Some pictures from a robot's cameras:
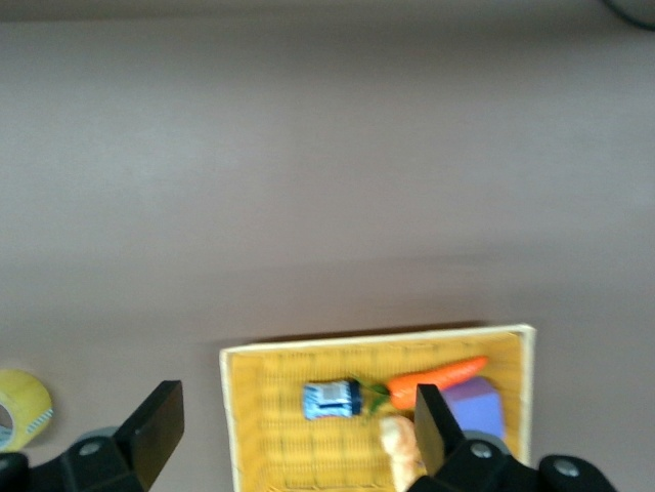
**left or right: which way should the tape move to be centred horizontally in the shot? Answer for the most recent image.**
Right.

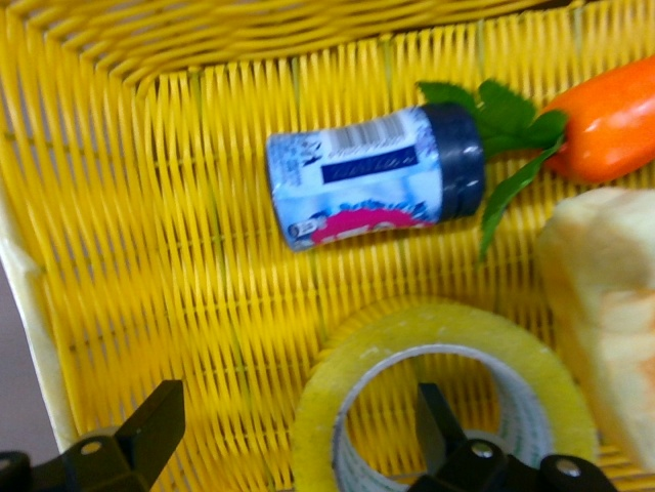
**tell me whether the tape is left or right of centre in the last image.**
Right.

